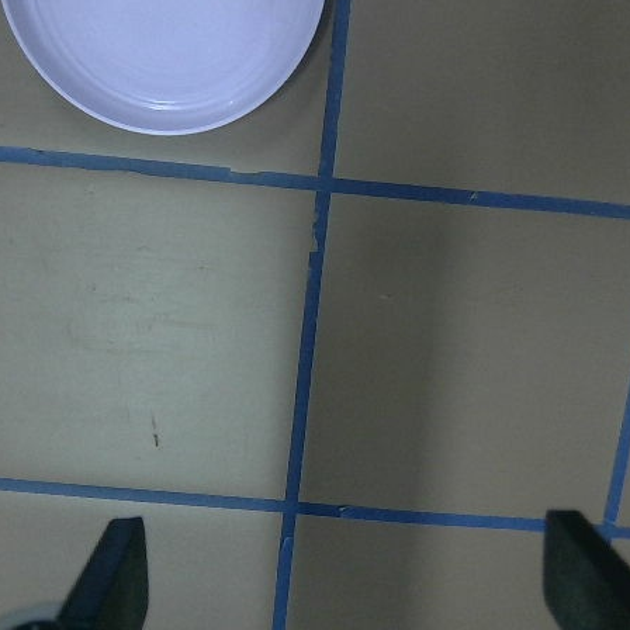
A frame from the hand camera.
How much more forward travel do the fingers need to be level with the plate at column 166, row 45?
Answer: approx. 28.3cm
How far left/right must the TCP travel to sit in line with the plate at column 166, row 45?
Answer: left by 9.5cm
